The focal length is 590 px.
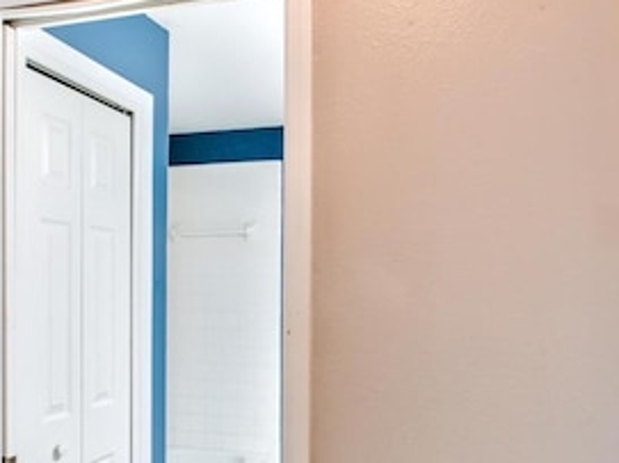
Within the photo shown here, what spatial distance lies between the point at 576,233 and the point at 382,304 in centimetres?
37

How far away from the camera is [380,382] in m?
1.13

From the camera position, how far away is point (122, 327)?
83.9 inches

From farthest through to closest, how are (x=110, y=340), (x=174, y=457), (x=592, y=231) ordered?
(x=174, y=457), (x=110, y=340), (x=592, y=231)

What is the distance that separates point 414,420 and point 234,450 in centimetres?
300

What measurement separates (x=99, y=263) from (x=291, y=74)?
1151mm

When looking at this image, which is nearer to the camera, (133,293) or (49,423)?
(49,423)

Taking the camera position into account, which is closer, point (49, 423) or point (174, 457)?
point (49, 423)

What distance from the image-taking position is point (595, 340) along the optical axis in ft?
3.46

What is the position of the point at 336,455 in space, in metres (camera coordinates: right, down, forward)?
(0.05, 0.45, 1.13)

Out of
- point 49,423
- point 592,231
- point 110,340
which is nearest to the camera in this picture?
point 592,231

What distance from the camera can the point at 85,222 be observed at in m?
1.97

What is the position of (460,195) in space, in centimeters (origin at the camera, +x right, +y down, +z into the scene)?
(28, -6, 113)

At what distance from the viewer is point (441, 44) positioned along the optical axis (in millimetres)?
1161

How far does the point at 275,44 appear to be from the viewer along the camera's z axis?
2607mm

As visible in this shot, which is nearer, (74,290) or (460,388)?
(460,388)

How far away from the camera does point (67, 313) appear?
1847mm

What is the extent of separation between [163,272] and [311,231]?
136 cm

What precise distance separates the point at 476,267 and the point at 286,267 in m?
0.36

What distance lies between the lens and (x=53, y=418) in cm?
172

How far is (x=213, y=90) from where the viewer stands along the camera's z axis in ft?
10.4

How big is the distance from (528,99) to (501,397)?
1.80 ft

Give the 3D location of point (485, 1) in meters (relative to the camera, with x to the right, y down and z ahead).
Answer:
(0.32, -0.41, 1.15)
